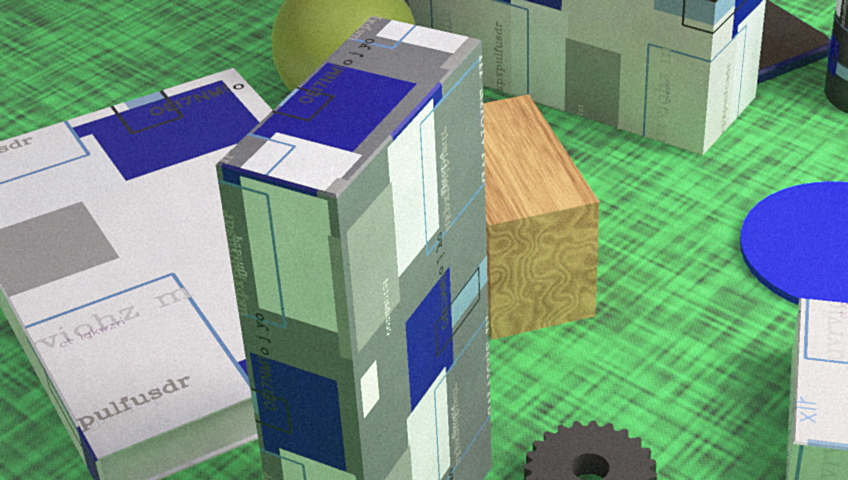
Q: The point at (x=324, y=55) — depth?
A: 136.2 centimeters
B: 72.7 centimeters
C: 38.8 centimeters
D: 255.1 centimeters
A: B
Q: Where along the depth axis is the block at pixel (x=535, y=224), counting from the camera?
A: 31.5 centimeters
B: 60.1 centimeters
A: B
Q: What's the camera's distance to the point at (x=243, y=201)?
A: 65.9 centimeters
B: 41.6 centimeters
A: B
